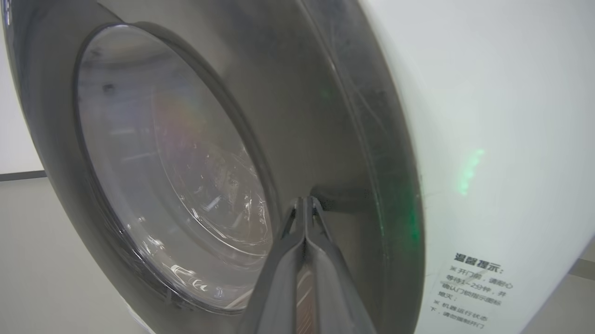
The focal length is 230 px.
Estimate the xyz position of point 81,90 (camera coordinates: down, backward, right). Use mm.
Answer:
(-73, -209, -202)

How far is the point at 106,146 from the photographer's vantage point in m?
0.252

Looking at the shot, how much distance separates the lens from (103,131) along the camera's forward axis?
242mm

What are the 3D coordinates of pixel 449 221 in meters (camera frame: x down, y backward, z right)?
(0.026, -0.104, 0.073)

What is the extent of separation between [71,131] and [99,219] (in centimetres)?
11.3

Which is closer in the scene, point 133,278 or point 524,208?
point 524,208

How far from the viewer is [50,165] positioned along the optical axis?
0.796ft

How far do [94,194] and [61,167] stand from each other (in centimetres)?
4.5

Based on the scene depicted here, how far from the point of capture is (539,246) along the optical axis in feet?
0.292

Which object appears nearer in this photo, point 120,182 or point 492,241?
point 492,241

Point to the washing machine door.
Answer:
(298, 116)

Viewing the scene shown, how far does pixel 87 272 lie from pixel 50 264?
14.2 centimetres

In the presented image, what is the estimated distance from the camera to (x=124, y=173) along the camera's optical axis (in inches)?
10.66

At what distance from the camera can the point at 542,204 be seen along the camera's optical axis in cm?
8.5

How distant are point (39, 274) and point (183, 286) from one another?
770mm

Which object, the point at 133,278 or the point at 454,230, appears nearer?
the point at 454,230

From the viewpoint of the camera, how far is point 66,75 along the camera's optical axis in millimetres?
195

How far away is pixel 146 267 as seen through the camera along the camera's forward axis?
0.965 feet
